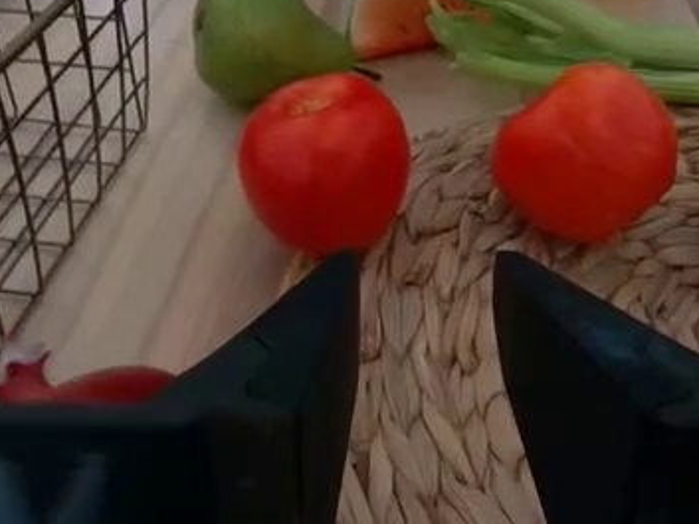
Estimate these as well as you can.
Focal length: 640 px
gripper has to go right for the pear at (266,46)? no
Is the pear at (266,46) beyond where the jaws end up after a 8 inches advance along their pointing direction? yes
